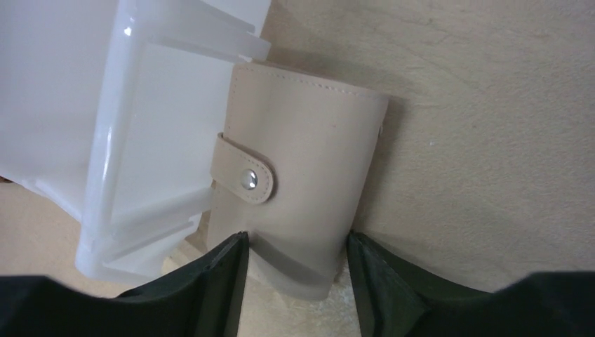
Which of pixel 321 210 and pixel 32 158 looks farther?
pixel 32 158

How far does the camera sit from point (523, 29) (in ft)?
0.375

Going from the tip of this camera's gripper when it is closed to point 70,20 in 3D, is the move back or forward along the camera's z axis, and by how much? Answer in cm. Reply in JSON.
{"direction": "forward", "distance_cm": 1.9}

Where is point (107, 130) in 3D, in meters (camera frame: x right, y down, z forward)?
(-0.066, -0.014, 0.102)

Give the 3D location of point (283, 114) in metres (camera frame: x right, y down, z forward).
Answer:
(-0.008, -0.025, 0.133)

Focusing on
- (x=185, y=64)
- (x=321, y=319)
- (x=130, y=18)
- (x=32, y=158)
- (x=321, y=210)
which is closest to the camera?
(x=130, y=18)

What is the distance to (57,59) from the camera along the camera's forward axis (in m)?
0.173

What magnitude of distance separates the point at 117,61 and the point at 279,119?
6.3cm

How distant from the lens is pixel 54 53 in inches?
6.67

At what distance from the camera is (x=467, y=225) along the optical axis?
0.435 ft

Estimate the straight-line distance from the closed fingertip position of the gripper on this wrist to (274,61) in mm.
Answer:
86

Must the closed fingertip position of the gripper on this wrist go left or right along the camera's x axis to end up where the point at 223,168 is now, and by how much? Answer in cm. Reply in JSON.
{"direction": "left", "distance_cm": 3.8}

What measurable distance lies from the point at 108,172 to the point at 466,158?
0.141 metres

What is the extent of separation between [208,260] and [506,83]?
0.130 meters

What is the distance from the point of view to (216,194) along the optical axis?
0.161 m

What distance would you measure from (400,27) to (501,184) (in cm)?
7.9

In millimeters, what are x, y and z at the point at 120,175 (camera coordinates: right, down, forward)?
(-68, 1, 113)

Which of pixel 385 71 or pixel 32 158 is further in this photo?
pixel 32 158

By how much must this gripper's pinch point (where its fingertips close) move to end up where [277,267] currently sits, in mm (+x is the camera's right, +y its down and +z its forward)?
(-11, 20, 0)

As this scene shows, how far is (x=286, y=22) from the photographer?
0.154 meters

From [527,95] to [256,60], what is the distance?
116mm

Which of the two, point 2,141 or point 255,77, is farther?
point 2,141

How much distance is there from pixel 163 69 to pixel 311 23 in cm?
7.8

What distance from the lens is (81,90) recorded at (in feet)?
0.635

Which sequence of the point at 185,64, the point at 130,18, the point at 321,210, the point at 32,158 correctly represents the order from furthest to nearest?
the point at 32,158
the point at 321,210
the point at 185,64
the point at 130,18

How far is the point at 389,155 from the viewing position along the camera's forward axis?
0.468 ft

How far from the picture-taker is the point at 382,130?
140mm
